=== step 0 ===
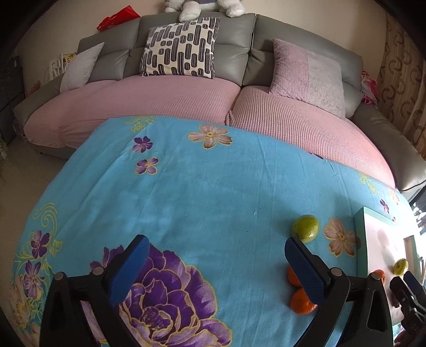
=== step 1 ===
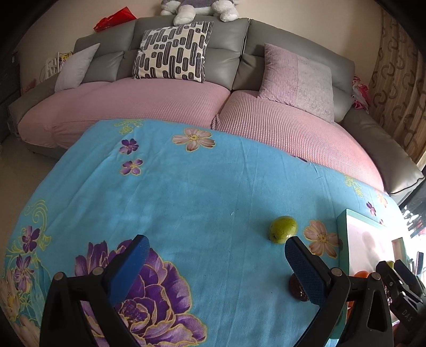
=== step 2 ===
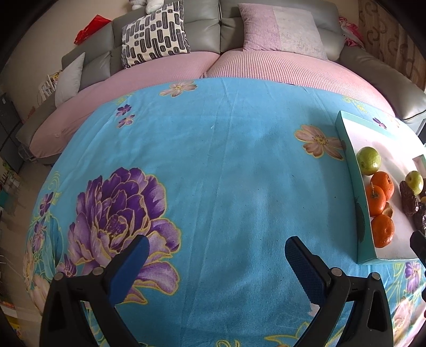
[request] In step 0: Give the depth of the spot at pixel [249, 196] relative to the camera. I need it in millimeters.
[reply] 239 millimeters
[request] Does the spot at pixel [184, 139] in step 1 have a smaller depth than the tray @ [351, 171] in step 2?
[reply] nope
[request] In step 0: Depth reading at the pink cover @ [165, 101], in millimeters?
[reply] 434 millimeters
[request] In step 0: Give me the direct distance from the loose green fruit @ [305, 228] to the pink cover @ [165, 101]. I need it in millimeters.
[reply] 485 millimeters
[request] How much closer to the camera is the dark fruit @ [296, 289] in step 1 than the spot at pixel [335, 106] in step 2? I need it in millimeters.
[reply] 85 millimeters
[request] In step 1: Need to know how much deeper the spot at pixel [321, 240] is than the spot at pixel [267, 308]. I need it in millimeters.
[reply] 73 millimeters
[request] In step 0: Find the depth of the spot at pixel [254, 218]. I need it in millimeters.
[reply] 218 millimeters
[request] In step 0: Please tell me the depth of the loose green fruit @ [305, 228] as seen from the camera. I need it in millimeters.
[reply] 184 millimeters
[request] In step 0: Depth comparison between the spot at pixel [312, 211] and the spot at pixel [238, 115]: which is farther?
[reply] the spot at pixel [238, 115]
